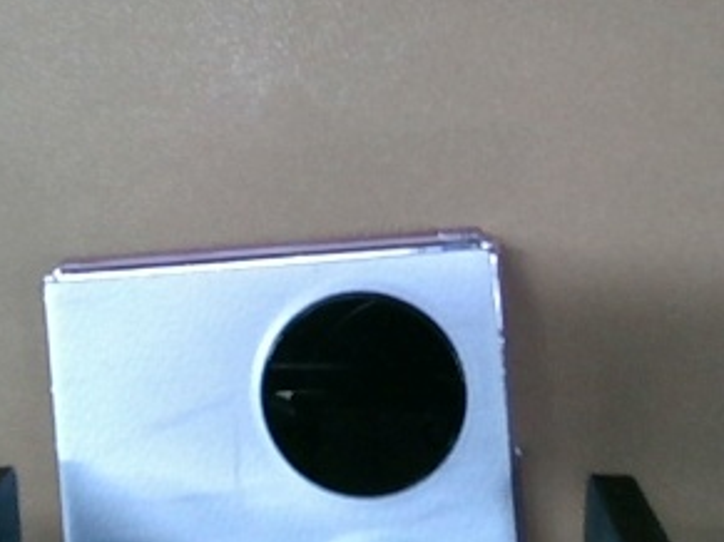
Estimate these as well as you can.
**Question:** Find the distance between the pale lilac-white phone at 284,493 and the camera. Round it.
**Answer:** Approximately 15 cm

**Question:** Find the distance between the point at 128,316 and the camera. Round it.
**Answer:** Approximately 15 cm

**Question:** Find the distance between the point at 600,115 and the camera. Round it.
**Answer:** Approximately 16 cm

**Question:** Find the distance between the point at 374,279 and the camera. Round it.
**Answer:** Approximately 15 cm

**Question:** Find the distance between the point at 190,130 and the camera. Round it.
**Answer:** Approximately 17 cm

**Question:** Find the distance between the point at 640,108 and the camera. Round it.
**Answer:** Approximately 16 cm

